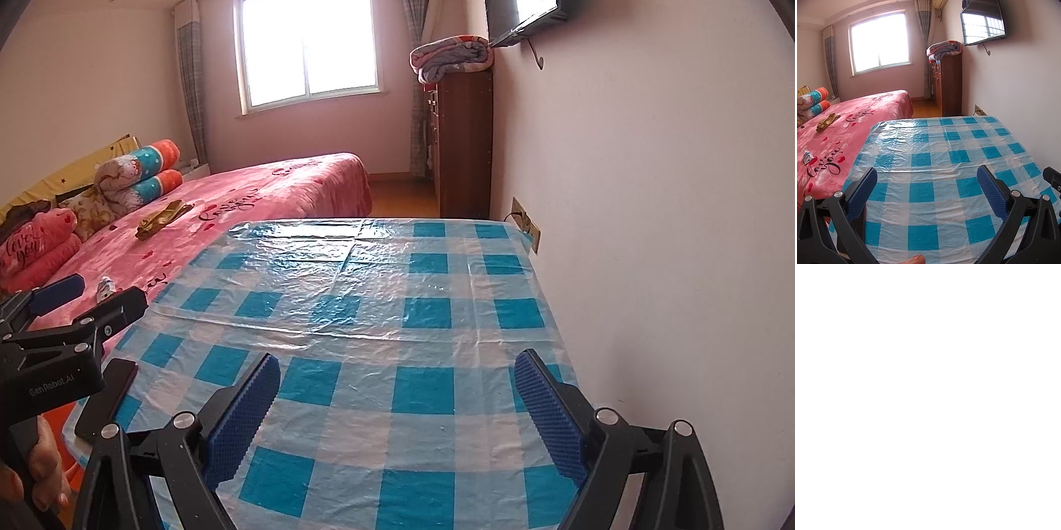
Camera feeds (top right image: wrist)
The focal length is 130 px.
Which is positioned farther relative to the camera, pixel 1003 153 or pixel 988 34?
pixel 988 34

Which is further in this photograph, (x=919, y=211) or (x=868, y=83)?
(x=868, y=83)

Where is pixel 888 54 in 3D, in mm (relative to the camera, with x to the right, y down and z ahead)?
(-897, -1736, 2274)

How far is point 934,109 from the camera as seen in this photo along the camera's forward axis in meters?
2.234

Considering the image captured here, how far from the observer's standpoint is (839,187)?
0.353 m

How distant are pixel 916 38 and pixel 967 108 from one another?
1891 mm

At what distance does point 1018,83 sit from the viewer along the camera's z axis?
23.22 inches

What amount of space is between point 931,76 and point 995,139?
2348mm

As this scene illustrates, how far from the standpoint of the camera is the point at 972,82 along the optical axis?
51.16 inches

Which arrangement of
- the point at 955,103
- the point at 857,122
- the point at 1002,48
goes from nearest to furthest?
1. the point at 1002,48
2. the point at 857,122
3. the point at 955,103

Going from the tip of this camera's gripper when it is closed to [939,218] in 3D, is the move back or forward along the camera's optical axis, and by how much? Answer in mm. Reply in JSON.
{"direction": "forward", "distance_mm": 76}

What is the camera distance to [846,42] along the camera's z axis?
6.096 ft

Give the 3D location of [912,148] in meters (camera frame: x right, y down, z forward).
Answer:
(-0.053, 0.056, 0.400)

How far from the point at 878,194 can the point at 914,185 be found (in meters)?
0.092

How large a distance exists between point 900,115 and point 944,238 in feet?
3.647

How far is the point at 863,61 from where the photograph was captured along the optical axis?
228.4 centimetres

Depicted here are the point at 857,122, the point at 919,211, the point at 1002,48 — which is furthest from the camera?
the point at 857,122

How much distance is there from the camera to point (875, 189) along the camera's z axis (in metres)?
0.265

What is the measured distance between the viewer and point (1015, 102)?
663mm

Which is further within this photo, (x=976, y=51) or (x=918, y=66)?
(x=918, y=66)

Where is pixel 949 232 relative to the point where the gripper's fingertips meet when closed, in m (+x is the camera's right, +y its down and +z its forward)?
(0.042, 0.154, 0.047)

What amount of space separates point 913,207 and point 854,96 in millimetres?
3087

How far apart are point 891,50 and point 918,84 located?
1026 millimetres

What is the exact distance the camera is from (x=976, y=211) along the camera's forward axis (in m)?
0.211

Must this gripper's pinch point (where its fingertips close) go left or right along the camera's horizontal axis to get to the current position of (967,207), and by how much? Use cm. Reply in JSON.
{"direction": "right", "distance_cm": 8.5}

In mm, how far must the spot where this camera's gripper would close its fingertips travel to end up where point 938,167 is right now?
212

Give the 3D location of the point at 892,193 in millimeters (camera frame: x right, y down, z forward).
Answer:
(-87, 144, 260)
